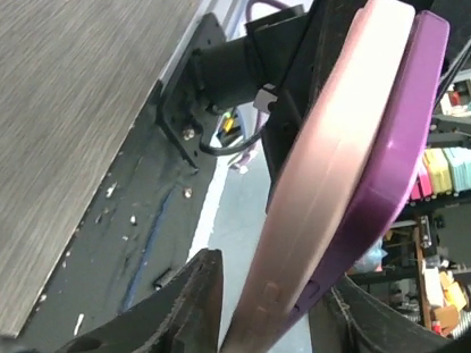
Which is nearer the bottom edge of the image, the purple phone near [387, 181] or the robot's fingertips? The robot's fingertips
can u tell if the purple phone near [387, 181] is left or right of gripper Right
